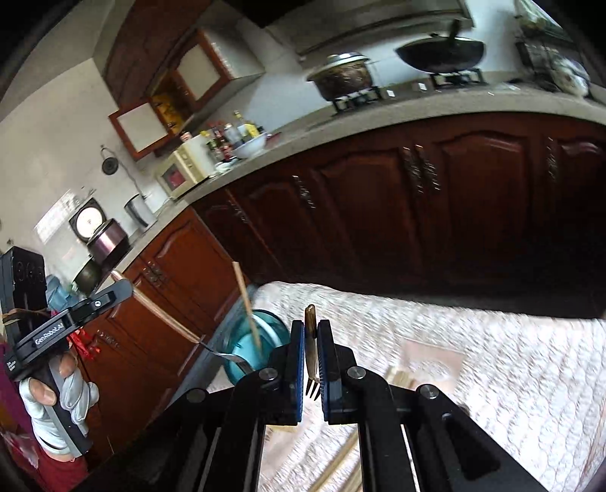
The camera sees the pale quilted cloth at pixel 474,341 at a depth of 24.6 centimeters.
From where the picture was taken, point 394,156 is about 57.7 centimeters away.
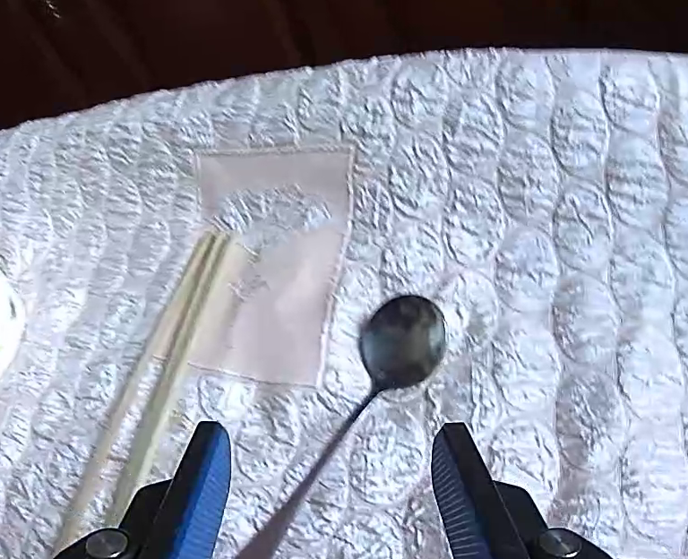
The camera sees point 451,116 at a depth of 27.4 centimeters.
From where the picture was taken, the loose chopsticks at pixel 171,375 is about 27.0 centimeters away.
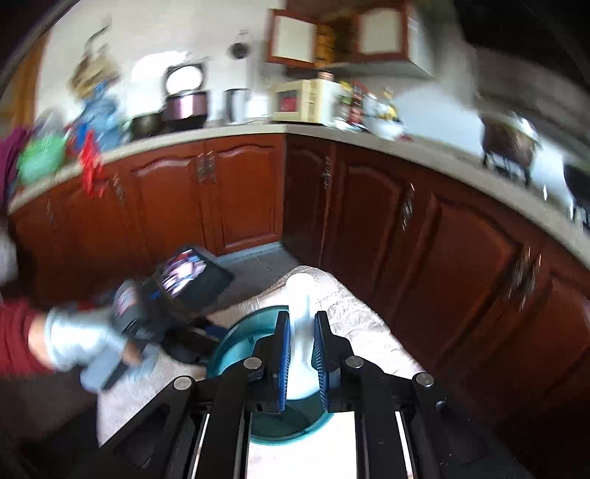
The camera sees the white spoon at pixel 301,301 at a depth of 11.2 centimeters.
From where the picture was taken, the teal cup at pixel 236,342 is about 19.7 centimeters away.
